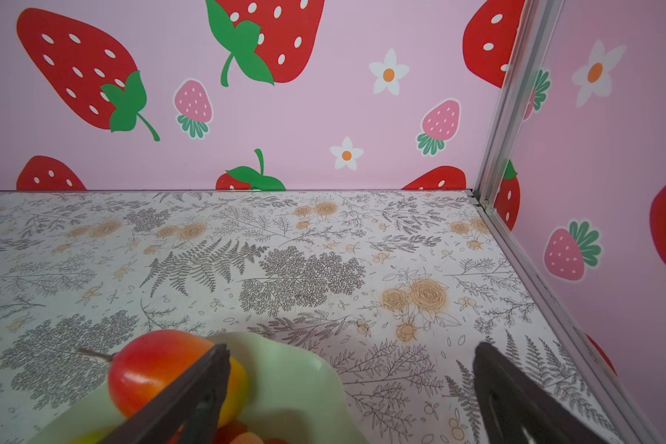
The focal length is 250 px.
**I want to know how far the bowl at pixel x=293, y=377 is from the camera.
Options: 102 millimeters | 555 millimeters | 179 millimeters | 315 millimeters**
179 millimeters

**To aim at the bowl at pixel x=293, y=377, where should the TCP go, across and up or down?
Options: 40 millimeters to the right / 90 millimeters down | 40 millimeters to the left / 90 millimeters up | 40 millimeters to the right / 90 millimeters up | 40 millimeters to the left / 90 millimeters down**
40 millimeters to the left / 90 millimeters down

